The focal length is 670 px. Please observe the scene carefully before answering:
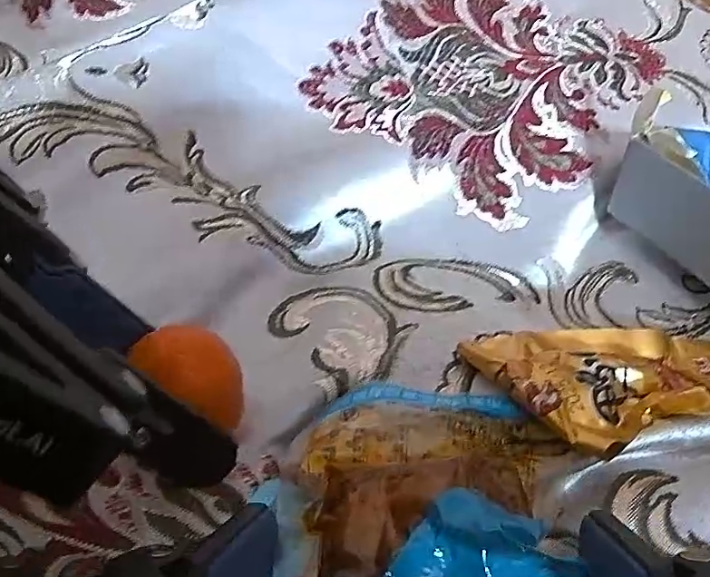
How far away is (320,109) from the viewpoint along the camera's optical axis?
0.303 m

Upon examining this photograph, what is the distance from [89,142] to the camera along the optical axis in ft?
0.795

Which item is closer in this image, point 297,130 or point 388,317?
point 388,317

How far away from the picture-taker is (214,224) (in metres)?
0.244

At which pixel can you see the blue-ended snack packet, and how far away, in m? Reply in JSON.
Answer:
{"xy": [421, 553], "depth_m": 0.134}

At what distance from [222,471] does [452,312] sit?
0.330ft

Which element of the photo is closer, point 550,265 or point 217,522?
point 217,522

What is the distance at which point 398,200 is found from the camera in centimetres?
28.6

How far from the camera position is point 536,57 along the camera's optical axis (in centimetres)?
33.9

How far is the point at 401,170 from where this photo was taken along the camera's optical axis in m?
0.288

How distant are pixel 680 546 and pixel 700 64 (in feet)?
1.012

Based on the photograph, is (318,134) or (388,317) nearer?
(388,317)

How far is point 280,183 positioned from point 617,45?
0.708ft

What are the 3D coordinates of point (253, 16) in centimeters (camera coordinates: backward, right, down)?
(-29.3, -4.8, -12.5)

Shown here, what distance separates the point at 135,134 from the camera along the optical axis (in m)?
0.254

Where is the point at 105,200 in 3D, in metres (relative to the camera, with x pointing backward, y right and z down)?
(-0.239, -0.092, -0.034)

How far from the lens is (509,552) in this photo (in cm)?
13.3

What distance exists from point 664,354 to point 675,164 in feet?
0.279
